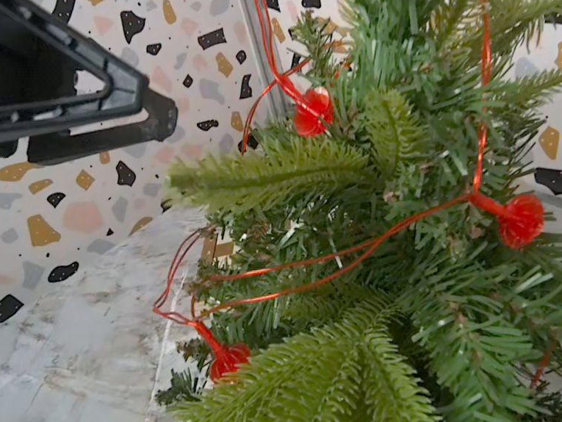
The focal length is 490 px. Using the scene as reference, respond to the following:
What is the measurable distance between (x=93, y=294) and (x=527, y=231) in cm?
63.0

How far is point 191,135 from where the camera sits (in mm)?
904

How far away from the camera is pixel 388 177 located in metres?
0.19

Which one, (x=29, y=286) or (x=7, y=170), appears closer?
(x=7, y=170)

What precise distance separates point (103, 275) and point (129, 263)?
0.132 feet

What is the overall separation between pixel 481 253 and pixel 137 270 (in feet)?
1.94

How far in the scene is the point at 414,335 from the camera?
186 mm

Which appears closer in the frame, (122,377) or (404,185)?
(404,185)

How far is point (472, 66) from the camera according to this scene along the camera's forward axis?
19.5 cm

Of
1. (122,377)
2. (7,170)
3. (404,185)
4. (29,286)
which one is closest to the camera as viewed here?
(404,185)

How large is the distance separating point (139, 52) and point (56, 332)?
1.365ft

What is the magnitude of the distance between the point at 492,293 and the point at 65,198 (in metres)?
0.73

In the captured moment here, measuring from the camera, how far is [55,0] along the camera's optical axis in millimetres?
726

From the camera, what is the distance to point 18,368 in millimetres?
626

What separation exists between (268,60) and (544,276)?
0.75 meters

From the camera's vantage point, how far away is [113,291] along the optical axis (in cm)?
69.5

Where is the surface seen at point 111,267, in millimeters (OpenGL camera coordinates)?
(-247, -80, -739)

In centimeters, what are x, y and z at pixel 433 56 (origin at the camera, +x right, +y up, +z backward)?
(5.7, 5.3, -18.4)

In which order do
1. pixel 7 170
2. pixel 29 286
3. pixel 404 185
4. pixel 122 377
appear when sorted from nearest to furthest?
pixel 404 185 < pixel 122 377 < pixel 7 170 < pixel 29 286

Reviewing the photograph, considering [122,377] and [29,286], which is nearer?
[122,377]

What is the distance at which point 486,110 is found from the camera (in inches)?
7.30

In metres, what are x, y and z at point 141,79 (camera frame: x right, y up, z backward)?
(-0.054, 0.047, -0.201)

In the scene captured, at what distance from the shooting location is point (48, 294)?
2.405 feet
